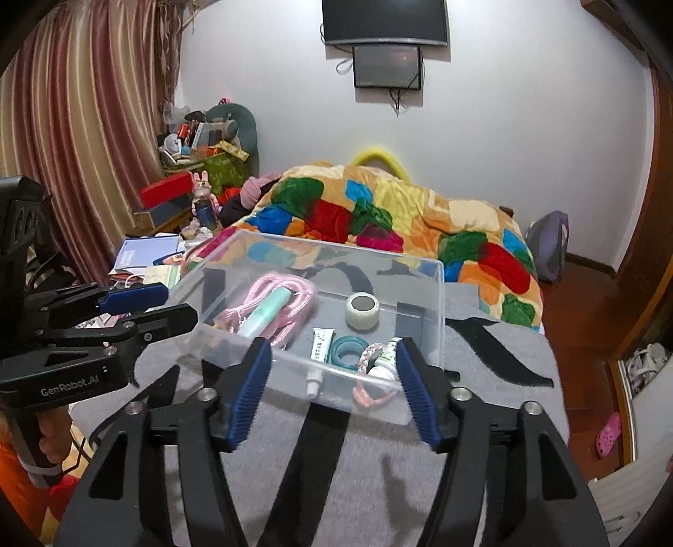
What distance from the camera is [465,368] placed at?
234mm

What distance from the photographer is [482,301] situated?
1.562 ft

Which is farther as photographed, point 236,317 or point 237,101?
point 237,101

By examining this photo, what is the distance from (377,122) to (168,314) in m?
1.650

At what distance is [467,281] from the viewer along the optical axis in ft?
1.705

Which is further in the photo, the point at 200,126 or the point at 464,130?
the point at 200,126

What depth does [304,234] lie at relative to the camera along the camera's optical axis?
73.2 centimetres

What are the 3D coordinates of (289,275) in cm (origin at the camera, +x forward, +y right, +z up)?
(31.8, -5.0, 0.5)

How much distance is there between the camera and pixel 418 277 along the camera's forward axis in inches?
10.94

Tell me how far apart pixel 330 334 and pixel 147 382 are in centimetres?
21.7

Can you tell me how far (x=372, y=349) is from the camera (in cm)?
23.7

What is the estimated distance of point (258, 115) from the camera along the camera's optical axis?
5.061 feet

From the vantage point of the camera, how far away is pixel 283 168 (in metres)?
1.783

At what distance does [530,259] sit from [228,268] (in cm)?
79.3

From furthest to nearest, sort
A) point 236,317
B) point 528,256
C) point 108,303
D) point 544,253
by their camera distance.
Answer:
point 544,253 > point 528,256 > point 236,317 > point 108,303

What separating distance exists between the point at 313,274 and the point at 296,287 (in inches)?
1.19

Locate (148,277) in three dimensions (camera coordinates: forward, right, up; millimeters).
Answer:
(693, -586, 6)

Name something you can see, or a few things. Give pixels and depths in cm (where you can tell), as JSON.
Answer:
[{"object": "clear plastic box", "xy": [440, 303]}, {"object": "mint tube", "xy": [269, 312], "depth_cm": 24.8}, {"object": "white tape roll", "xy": [363, 310], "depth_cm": 28.0}, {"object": "pink clip", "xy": [372, 396], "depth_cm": 17.5}, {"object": "small ointment tube", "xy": [322, 354]}, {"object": "teal tape ring", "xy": [347, 349]}]
